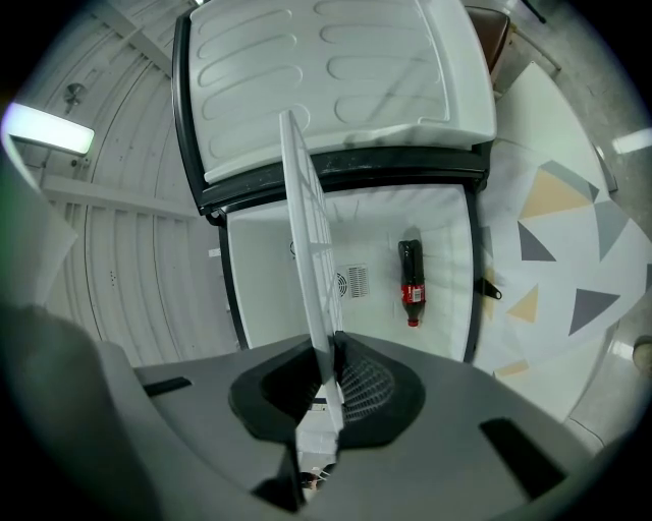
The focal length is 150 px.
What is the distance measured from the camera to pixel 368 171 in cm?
16.7

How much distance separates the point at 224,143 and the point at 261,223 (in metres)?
0.157

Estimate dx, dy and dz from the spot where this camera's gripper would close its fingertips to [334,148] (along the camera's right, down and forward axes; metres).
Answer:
(0.015, -0.182, 0.050)

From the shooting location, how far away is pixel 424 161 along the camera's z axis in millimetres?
155

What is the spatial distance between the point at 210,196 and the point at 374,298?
438 millimetres

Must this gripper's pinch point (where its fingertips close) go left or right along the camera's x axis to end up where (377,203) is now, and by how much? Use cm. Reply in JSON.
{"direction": "right", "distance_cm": 9.7}

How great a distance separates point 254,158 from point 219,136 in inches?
2.46

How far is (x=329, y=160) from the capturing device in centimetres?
16.2

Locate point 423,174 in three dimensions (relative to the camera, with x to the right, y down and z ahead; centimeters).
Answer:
(12.5, -11.1, 16.8)

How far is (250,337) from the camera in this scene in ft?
0.823

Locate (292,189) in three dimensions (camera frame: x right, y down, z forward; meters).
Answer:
(-0.020, -0.040, 0.084)

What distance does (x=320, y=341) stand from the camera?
0.089m

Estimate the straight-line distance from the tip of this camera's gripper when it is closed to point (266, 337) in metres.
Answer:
0.256

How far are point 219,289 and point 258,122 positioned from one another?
246.5cm

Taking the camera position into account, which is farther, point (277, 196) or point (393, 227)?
point (393, 227)

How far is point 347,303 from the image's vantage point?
16.96 inches

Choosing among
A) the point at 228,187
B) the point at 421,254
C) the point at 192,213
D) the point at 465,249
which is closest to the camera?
the point at 228,187

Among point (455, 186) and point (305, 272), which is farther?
point (455, 186)

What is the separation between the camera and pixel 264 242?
1.090ft

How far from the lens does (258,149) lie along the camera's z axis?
0.508ft

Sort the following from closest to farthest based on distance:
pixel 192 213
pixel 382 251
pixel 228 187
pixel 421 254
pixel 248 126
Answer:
pixel 248 126
pixel 228 187
pixel 421 254
pixel 382 251
pixel 192 213

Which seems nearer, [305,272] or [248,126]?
[305,272]

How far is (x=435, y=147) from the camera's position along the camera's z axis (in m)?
0.147

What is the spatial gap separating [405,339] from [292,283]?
366mm

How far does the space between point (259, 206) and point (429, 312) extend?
1.473 feet

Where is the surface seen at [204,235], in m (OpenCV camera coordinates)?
(-1.739, -0.325, 1.817)

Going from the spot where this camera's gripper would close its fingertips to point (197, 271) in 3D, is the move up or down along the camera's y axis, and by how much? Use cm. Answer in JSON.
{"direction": "down", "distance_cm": 11.1}
